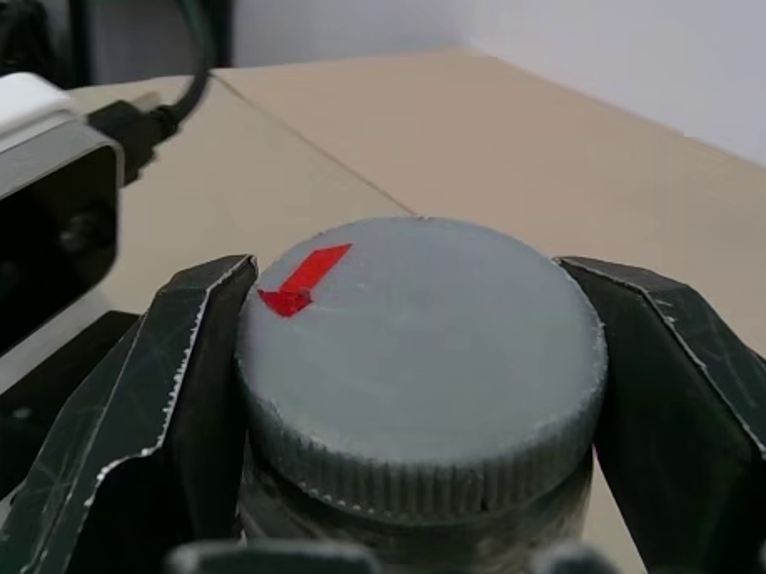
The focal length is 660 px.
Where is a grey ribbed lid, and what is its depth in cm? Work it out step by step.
Location: (423, 357)
Edge pixels: (239, 369), (604, 369)
Span in pixels = 604 - 239 = 365 px
Physical span: about 4.2 cm
Depth = focal length * physical span / span in pixels = 660 * 4.2 / 365 = 7.6 cm
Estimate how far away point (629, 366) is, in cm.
7.7
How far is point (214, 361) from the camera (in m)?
0.073
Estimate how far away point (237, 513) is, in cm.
8.1
